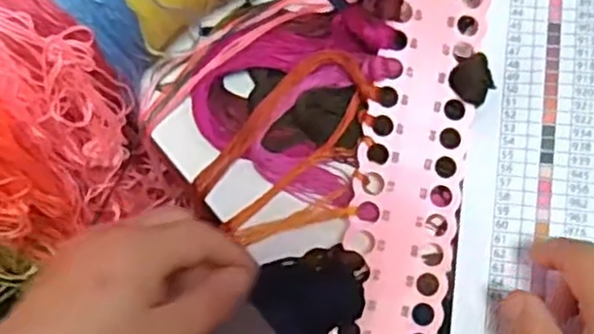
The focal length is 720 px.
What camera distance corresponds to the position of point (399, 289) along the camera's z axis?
0.373 m

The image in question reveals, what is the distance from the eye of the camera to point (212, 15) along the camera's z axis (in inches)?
16.35

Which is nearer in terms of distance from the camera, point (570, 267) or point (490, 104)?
point (570, 267)

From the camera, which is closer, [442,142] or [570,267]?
[570,267]

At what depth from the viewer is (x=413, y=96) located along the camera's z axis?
0.391 meters

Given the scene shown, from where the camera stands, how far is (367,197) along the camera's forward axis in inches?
14.96

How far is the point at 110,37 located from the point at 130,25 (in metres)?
0.014

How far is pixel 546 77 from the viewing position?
405 mm

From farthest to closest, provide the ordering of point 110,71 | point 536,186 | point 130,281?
point 536,186
point 110,71
point 130,281

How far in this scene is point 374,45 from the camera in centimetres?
39.4

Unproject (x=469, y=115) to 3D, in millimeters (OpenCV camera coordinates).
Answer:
(92, -27, 394)

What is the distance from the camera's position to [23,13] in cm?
31.3

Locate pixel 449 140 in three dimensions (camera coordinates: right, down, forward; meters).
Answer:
(0.081, -0.013, 0.390)

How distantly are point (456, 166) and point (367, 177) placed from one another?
0.159 ft

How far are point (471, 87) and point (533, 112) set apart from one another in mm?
37

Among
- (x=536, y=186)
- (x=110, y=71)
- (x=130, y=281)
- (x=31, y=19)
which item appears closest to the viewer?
(x=130, y=281)

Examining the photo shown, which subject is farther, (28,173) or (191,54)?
(191,54)

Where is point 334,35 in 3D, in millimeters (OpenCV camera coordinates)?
(20, -71, 404)

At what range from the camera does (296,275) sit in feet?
1.249

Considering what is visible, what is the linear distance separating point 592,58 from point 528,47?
0.111 feet

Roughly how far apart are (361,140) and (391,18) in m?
0.068

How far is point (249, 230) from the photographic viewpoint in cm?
39.2

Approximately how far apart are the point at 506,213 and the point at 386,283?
7.4 centimetres
